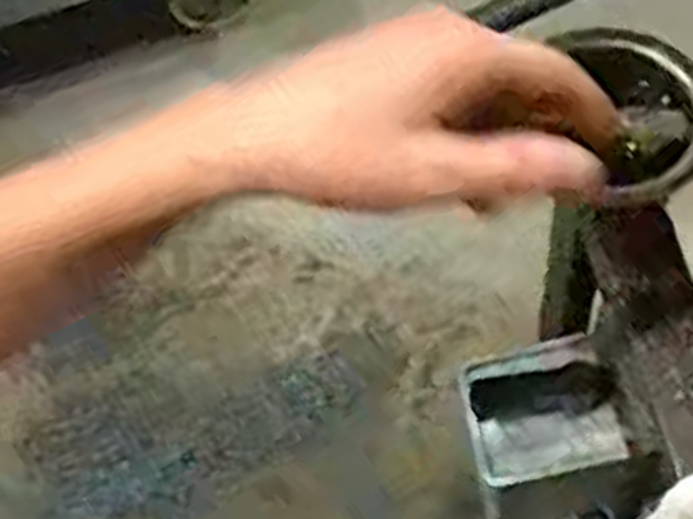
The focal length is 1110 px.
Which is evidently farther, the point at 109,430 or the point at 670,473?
the point at 109,430

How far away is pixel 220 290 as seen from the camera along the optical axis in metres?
1.56

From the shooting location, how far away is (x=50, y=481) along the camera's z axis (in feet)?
4.48

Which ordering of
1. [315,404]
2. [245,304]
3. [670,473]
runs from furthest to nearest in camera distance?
[245,304] > [315,404] > [670,473]

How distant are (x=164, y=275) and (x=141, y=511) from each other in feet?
1.22

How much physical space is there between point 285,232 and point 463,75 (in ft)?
3.96

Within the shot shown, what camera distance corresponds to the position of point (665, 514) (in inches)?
25.71

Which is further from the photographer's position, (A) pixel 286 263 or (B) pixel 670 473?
(A) pixel 286 263

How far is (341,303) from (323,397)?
24.4 centimetres

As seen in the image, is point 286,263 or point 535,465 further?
point 286,263

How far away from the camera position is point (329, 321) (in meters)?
1.52

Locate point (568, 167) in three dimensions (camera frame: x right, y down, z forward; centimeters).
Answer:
(7.2, -3.0, 35.7)

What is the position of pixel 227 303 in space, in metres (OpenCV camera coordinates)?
(-0.161, 0.059, 1.522)

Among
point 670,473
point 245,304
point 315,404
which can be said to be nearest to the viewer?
point 670,473

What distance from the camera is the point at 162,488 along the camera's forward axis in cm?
134.5

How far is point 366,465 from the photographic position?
130.3 centimetres

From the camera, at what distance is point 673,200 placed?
0.71 m

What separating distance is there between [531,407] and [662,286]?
114 millimetres

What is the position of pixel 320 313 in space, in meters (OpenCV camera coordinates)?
(-0.035, 0.072, 1.514)

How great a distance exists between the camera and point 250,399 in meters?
1.37

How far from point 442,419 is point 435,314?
7.00 inches

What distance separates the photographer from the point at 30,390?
1.38 meters

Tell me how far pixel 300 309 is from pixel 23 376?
36.6 cm
